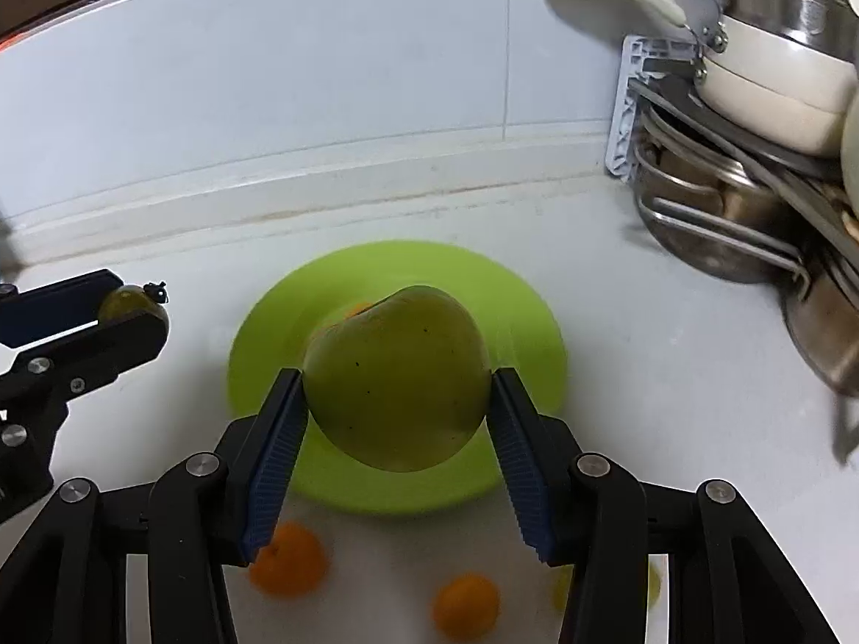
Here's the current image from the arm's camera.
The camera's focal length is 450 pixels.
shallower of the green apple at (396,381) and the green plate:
The green apple
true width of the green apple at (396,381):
4.6 centimeters
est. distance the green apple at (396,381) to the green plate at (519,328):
22.1 centimeters
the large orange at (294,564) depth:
17.3 centimeters
